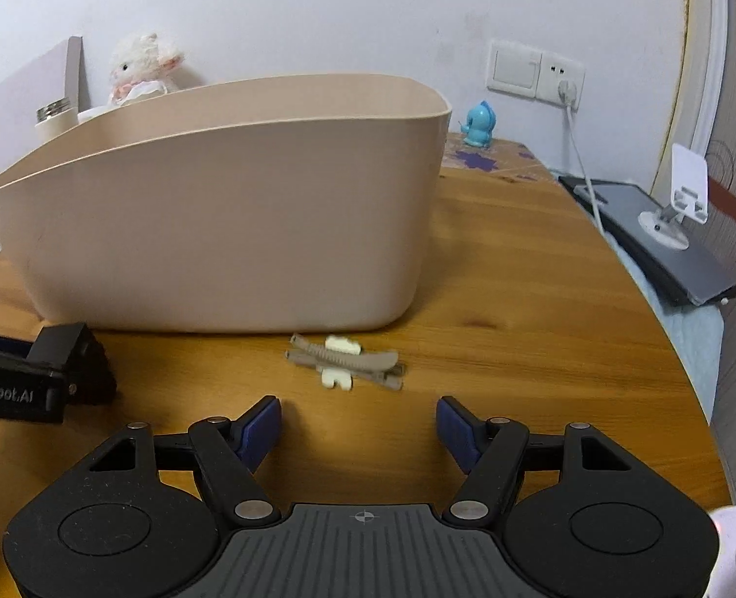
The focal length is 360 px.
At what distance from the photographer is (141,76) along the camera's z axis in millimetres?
414

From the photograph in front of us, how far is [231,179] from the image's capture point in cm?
12.3

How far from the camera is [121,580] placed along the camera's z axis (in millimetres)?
31

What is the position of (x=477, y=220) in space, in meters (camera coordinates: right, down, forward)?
(0.096, -0.070, 0.308)

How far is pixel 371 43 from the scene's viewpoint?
47.4 centimetres

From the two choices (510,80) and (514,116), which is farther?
(514,116)

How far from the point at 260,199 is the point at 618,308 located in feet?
0.815

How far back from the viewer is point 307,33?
0.466m

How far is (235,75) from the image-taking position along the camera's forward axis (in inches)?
20.15

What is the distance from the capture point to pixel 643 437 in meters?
0.145

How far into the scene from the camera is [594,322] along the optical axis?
0.698 ft

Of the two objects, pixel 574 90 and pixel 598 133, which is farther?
pixel 598 133

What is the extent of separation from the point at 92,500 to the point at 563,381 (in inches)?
8.08

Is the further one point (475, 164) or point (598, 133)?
point (598, 133)

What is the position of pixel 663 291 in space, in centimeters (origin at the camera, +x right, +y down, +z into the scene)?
(37.9, -1.6, 35.6)

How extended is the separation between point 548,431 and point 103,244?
9.04 inches

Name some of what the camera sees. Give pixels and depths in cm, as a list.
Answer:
- black block [73, 361]: 13.2 cm
- hair clips [346, 361]: 17.4 cm

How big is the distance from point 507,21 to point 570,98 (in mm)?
163
